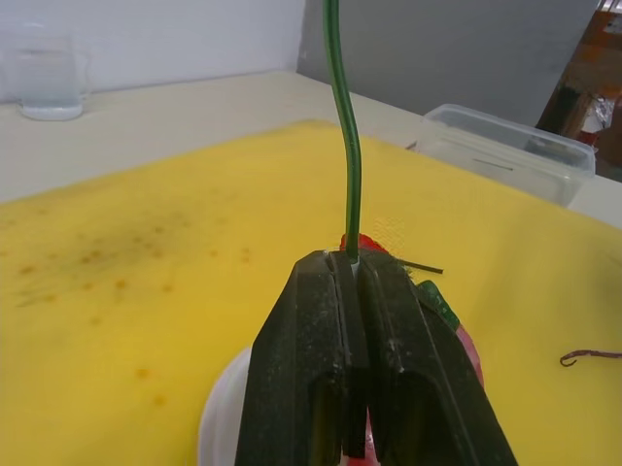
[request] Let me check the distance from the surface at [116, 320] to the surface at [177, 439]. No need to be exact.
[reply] 8 cm
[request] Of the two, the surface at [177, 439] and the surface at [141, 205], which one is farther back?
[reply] the surface at [141, 205]
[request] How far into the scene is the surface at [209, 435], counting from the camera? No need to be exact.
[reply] 17 cm
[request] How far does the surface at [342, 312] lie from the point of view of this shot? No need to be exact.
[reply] 7 cm
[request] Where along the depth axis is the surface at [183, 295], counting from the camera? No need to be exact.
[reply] 24 cm
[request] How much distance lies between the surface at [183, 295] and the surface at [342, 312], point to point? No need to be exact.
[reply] 20 cm
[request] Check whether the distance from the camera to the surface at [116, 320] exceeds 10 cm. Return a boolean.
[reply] true
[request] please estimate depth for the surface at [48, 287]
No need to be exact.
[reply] 23 cm
